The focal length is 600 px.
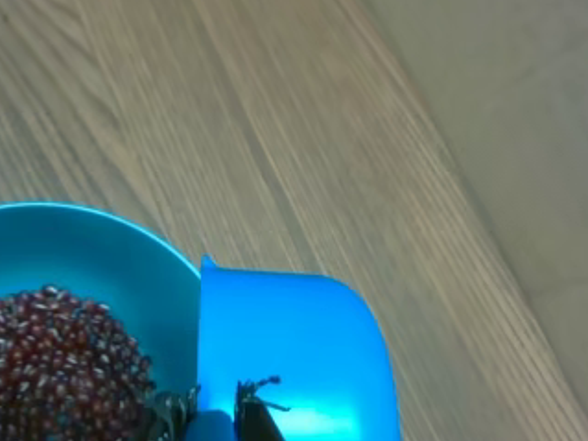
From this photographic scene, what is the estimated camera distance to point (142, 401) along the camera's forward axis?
0.278 m

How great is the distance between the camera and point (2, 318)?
0.261 meters

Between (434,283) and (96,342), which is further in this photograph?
(434,283)

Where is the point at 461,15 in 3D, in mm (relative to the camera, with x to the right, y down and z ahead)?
(124, -154, 461)

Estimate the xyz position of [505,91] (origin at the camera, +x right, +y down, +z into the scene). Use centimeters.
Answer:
(15.2, -9.4, 45.1)

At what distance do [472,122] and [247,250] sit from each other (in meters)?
0.214

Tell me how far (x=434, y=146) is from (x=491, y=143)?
43 mm

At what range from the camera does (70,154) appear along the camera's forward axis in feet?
1.157

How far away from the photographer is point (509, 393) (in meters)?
0.443

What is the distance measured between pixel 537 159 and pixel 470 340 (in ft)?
0.451

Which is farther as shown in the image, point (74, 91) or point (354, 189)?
point (354, 189)

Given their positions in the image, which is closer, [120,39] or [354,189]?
[120,39]

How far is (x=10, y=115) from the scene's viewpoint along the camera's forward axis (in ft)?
1.125

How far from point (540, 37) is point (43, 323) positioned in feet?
1.190

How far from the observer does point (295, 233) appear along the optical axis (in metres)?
0.407

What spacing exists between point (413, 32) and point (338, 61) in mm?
70

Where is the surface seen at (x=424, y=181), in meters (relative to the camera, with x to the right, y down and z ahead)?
(0.100, -0.030, 0.477)

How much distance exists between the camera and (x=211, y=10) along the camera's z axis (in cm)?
43.9

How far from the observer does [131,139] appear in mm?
375

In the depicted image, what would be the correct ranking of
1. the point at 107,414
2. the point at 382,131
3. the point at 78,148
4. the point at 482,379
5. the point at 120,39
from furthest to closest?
the point at 382,131
the point at 482,379
the point at 120,39
the point at 78,148
the point at 107,414

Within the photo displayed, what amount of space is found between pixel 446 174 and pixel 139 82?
25.1 centimetres

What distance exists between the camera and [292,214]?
41.1 centimetres

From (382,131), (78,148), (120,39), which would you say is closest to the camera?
(78,148)
